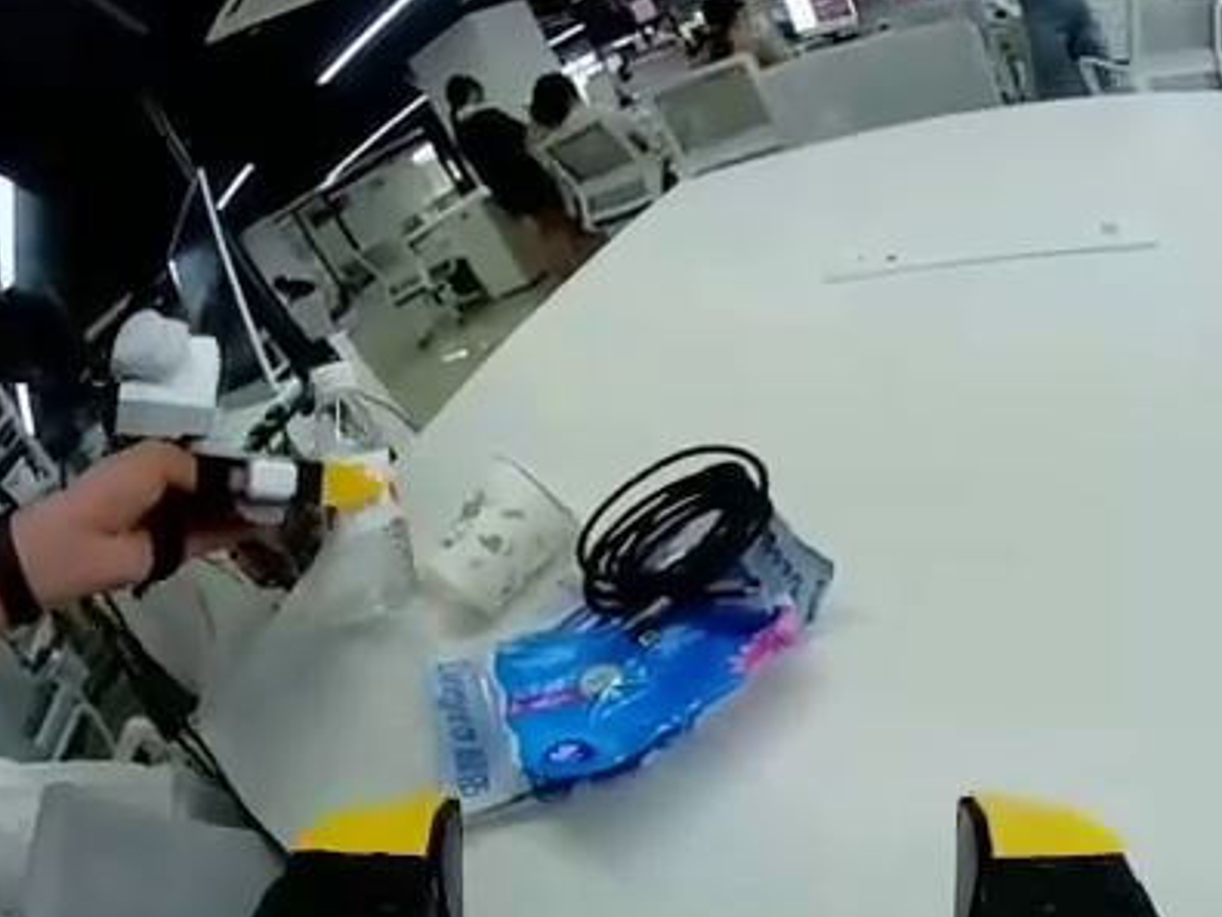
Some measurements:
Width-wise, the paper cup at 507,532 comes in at 81 millimetres.
